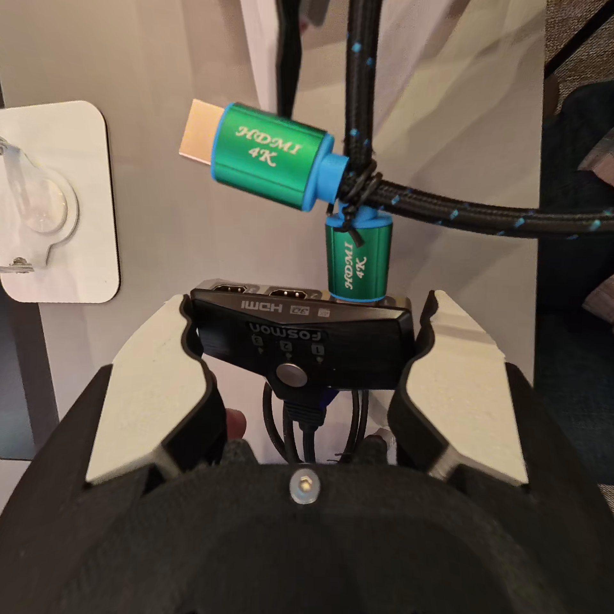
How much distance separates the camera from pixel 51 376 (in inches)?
13.48

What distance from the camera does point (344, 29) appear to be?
24.6 centimetres

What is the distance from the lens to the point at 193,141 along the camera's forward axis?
6.5 cm

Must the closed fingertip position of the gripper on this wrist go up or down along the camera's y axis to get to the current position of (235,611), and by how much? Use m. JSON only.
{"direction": "down", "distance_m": 0.053}

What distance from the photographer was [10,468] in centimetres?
37.1

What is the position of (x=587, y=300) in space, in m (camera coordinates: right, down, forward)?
(0.307, -0.007, 0.282)

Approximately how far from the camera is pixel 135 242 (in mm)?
303

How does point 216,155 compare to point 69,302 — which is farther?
point 69,302

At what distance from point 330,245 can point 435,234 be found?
220 mm

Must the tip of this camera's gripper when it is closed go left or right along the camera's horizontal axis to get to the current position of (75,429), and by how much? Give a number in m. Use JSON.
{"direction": "left", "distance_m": 0.057}

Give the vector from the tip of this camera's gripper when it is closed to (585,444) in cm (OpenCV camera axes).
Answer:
(29.5, 15.6, 13.0)

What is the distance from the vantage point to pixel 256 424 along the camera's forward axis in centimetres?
30.9

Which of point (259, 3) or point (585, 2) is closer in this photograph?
point (259, 3)

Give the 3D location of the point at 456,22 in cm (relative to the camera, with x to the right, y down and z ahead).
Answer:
(13.4, -25.6, 23.2)

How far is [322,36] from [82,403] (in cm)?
34.8

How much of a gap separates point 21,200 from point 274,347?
406mm

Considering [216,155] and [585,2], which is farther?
[585,2]

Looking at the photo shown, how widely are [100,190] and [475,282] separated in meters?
0.422

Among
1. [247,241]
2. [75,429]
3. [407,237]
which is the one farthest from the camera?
[247,241]

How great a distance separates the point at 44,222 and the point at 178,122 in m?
0.198

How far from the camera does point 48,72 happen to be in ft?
0.962

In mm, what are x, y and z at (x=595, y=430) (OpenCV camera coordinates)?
(299, 129, 267)

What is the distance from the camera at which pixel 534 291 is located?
0.818 feet

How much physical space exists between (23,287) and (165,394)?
1.355 ft

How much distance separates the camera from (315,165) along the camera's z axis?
0.200 ft

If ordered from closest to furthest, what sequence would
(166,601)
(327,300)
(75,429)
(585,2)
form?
(166,601)
(75,429)
(327,300)
(585,2)

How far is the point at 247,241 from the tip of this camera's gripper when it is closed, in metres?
0.168
